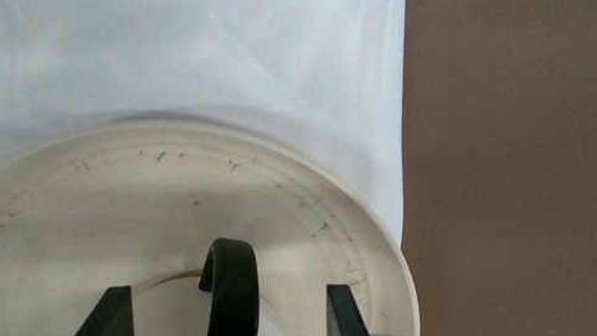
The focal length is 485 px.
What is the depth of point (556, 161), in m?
0.236
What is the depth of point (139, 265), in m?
0.226
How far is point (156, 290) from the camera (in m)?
0.213
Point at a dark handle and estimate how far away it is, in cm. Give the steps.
Position in the image: (227, 322)
Edges: (209, 322), (258, 325)
Size in pixels = sqrt((258 - 209)**2 + (325 - 322)**2) = 49 px
True size ~ 1.6 cm
Distance from the camera = focal length * true size / size in pixels = 485 * 1.6 / 49 = 15.8 cm
